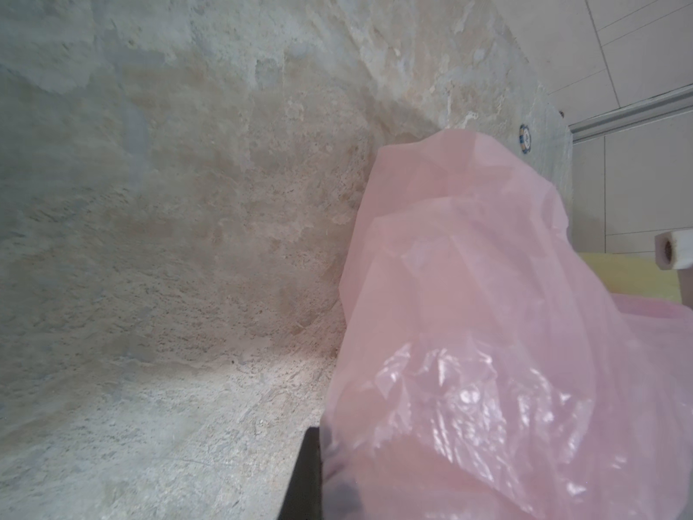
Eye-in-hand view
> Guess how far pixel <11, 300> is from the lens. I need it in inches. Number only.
3.6
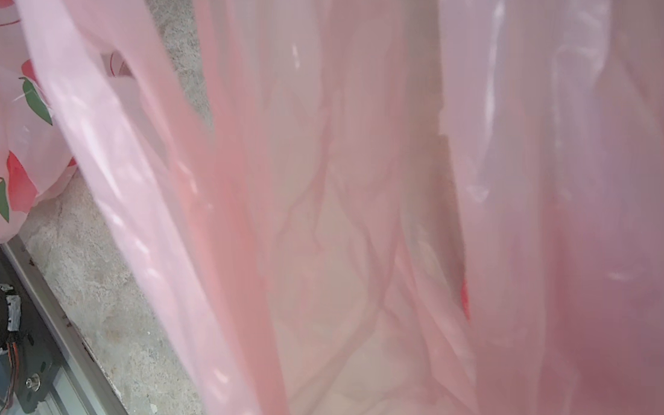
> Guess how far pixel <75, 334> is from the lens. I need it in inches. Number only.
14.3
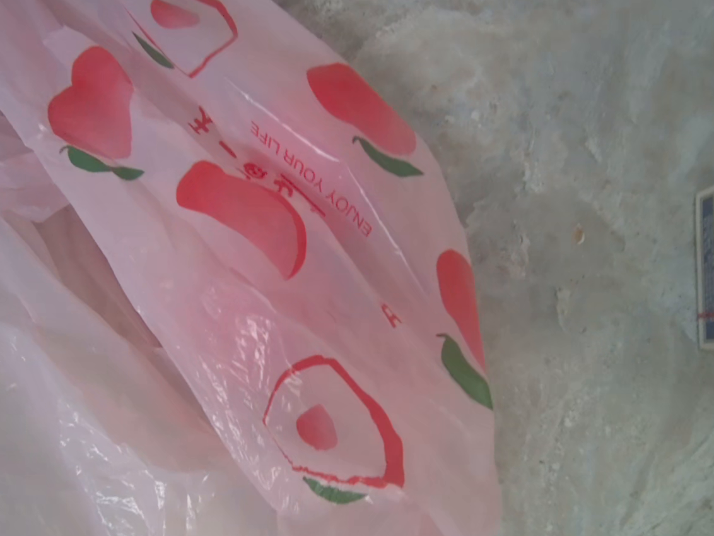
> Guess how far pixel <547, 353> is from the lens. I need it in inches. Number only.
10.3
